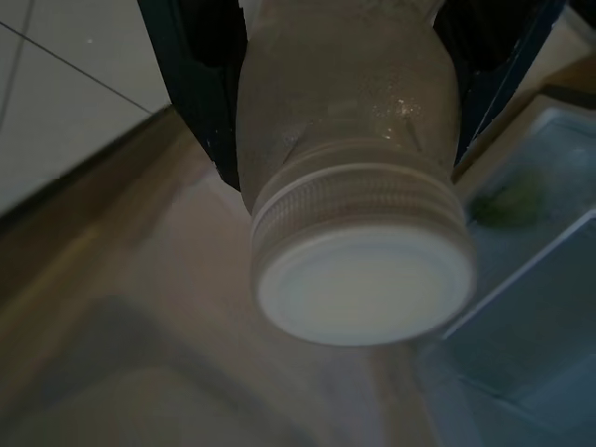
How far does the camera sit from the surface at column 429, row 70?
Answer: 3 inches
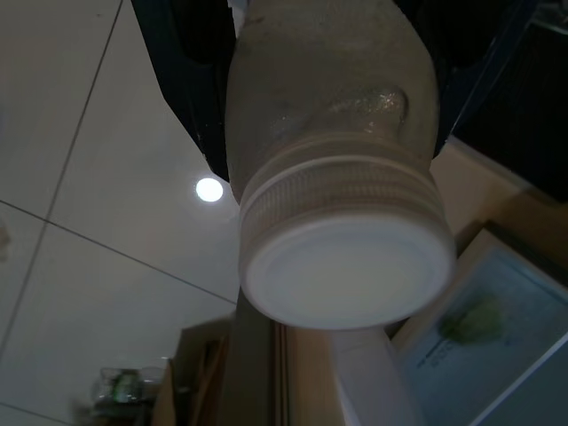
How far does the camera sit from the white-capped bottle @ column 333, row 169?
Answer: 2 inches
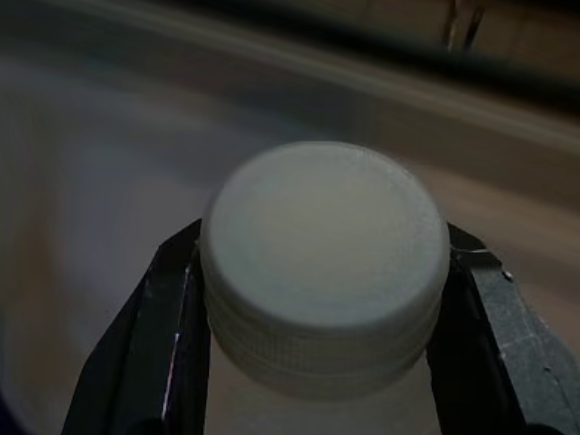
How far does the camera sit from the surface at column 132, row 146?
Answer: 8 inches
